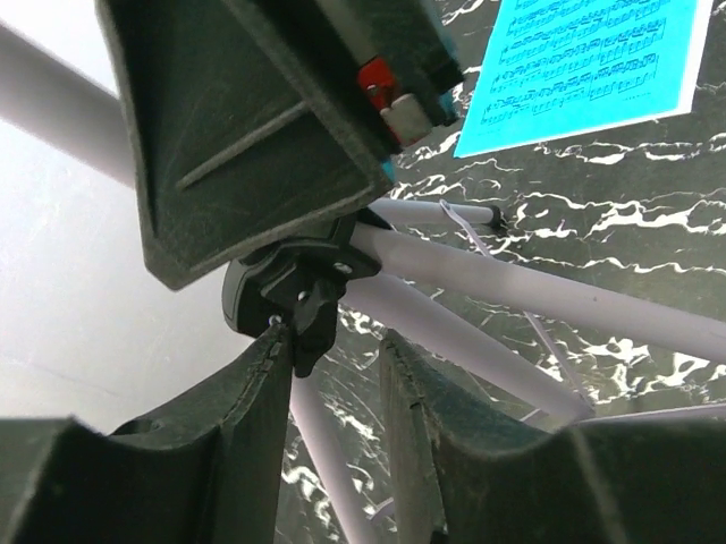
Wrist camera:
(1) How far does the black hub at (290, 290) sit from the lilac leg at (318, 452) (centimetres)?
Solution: 8.5cm
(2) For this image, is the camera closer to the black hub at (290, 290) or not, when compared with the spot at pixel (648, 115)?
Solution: Yes
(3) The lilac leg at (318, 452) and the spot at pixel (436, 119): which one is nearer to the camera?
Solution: The spot at pixel (436, 119)
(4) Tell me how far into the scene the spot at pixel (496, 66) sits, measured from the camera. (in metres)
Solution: 0.548m
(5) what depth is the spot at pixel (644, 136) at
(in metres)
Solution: 0.385m
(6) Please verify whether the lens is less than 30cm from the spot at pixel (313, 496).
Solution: No
